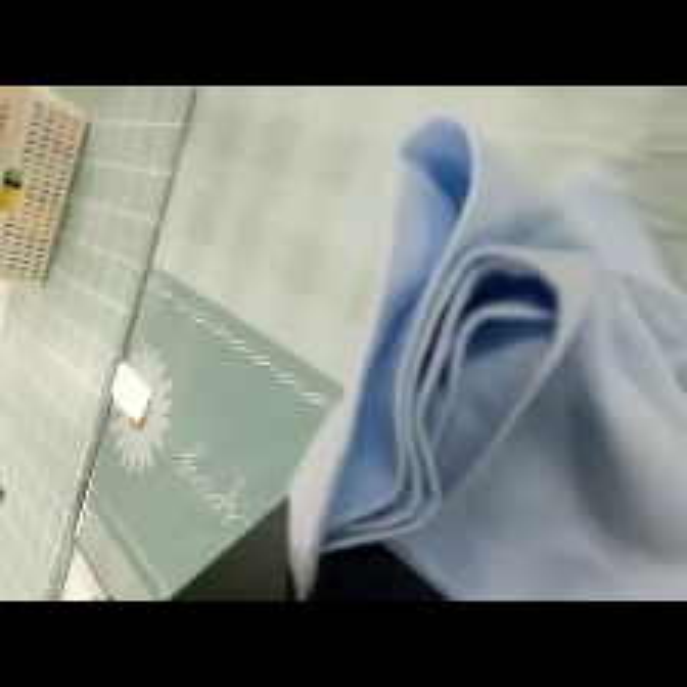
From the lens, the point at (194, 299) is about 25.1 inches away.
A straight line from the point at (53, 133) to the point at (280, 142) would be 18.8 inches long.
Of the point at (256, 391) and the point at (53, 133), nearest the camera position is the point at (256, 391).
